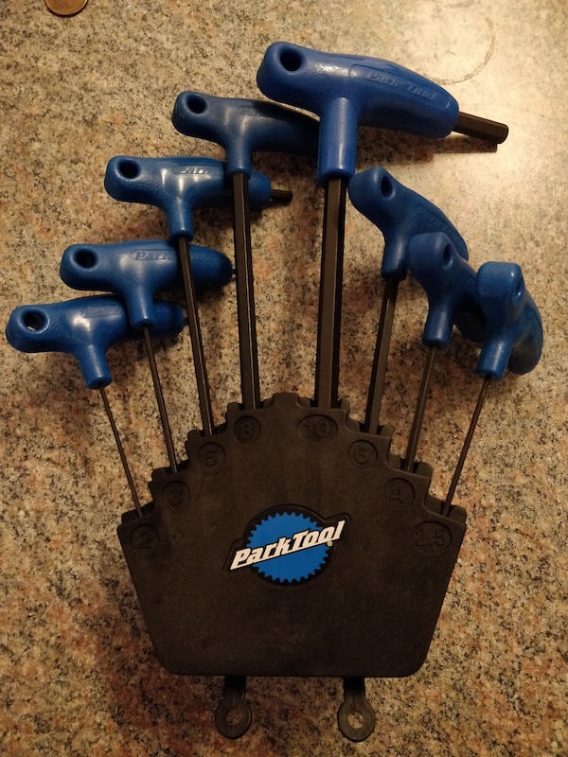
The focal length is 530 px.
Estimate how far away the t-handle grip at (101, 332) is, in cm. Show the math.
Edge pixels: (5, 326), (183, 326)
Physical span ~ 9.0 cm
Apparent span = 183 - 5 = 178 px
Depth = focal length * physical span / apparent span = 530 * 9.0 / 178 = 26.8 cm
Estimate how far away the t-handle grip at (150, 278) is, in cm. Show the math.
Edge pixels: (63, 281), (232, 271)
Physical span ~ 8.8 cm
Apparent span = sqrt((232 - 63)**2 + (281 - 271)**2) = 169 px
Depth = focal length * physical span / apparent span = 530 * 8.8 / 169 = 27.6 cm
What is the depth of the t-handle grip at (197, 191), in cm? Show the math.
Edge pixels: (106, 192), (271, 194)
Physical span ~ 8.9 cm
Apparent span = sqrt((271 - 106)**2 + (194 - 192)**2) = 165 px
Depth = focal length * physical span / apparent span = 530 * 8.9 / 165 = 28.6 cm
